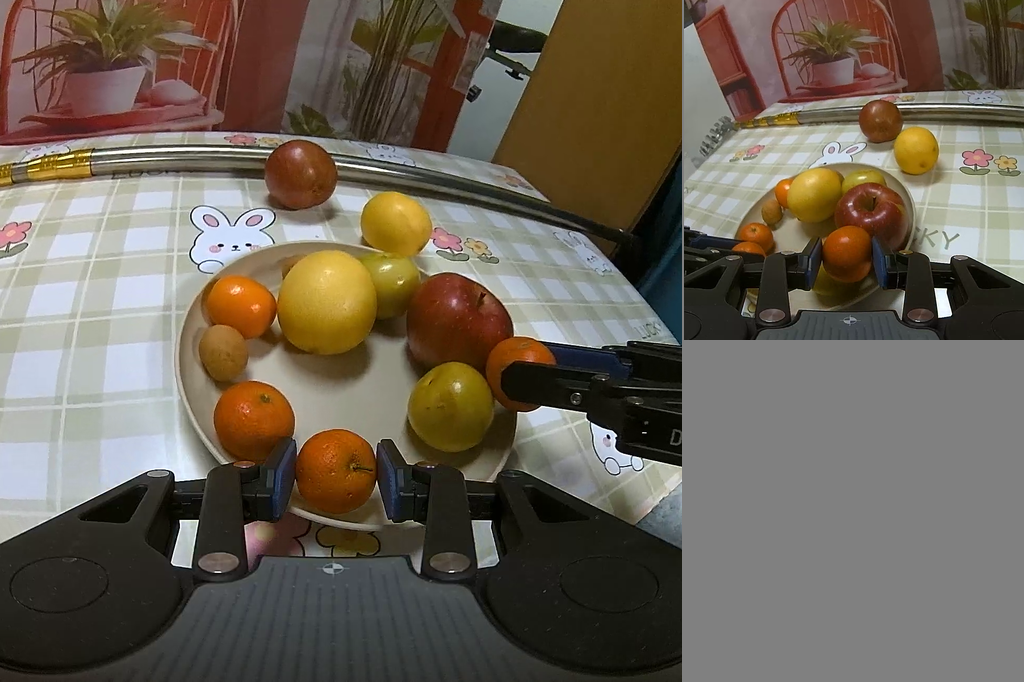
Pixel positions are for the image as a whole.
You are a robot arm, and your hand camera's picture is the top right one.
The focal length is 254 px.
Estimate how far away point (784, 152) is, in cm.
44.5
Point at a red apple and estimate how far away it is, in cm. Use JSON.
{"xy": [871, 213], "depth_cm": 19.0}
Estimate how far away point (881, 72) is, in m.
0.701
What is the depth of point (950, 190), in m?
0.265
